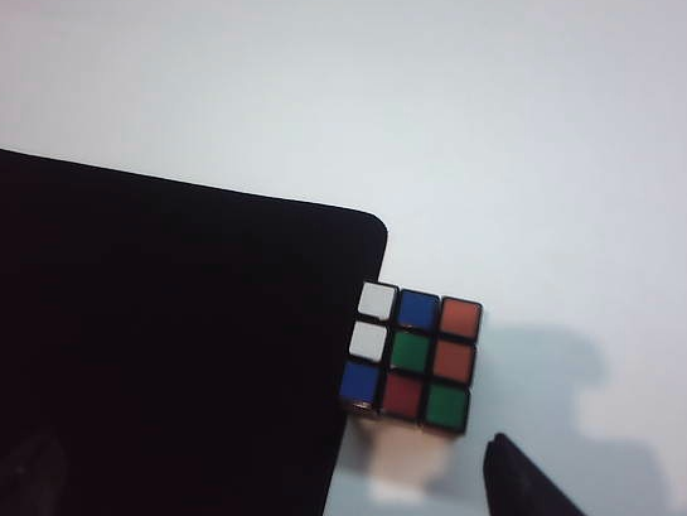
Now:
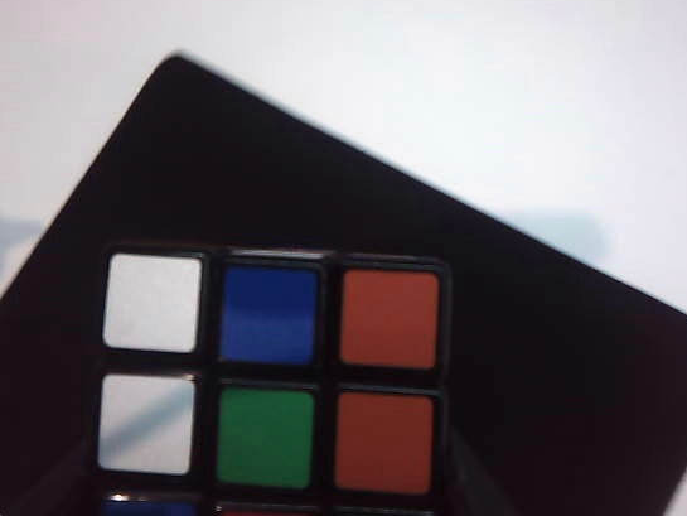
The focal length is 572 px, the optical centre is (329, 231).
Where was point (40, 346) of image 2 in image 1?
out of view
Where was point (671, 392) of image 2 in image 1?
[342, 271]
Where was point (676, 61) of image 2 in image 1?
[303, 45]
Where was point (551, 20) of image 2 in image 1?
[213, 41]
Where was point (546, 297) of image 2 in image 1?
[239, 232]
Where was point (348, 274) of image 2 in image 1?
moved
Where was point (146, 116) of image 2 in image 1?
out of view
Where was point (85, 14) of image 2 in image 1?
out of view
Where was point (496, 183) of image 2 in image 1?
[191, 163]
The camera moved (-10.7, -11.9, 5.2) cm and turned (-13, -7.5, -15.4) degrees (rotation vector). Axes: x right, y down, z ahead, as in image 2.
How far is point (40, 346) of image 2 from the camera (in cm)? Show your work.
Same point in image 1: out of view, so can't triangulate
Depth ≈ 34.2 cm
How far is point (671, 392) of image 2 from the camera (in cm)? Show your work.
Same point in image 1: (342, 271)
Lens distortion: small
With the camera's turn undone = (342, 271) rotated by (13, 7.5, 15.4) degrees = (424, 154)
Shift in x = 424 - 671 = -247 px
Pixels from centre = 424 - 329 = 95 px
Depth = (focal length × move right - pixels from centre × move ahead) / shift = (572 × (-10.7) - 95 × 5.2) / (-247) = (-6120.4 - 494) / (-247) = -6614.4 / (-247) = 26.8 cm
